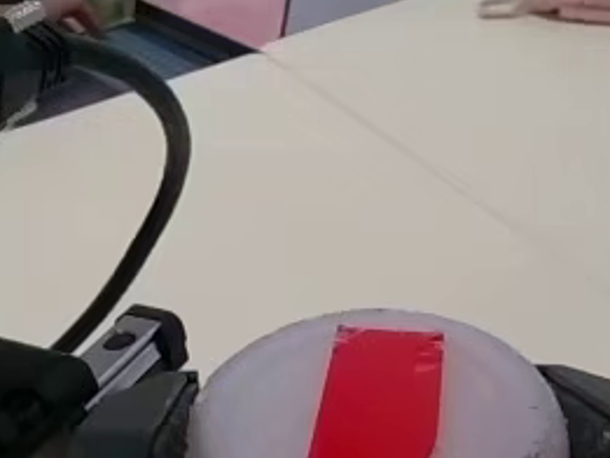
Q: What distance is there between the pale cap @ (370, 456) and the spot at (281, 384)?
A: 0.5 inches.
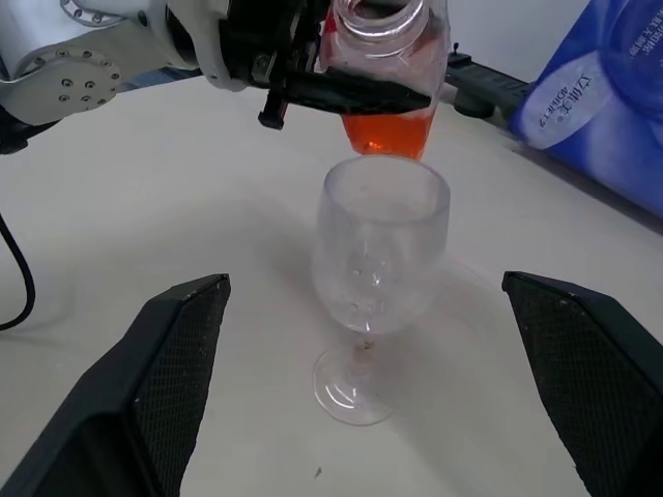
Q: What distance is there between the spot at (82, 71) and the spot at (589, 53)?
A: 20.1 inches.
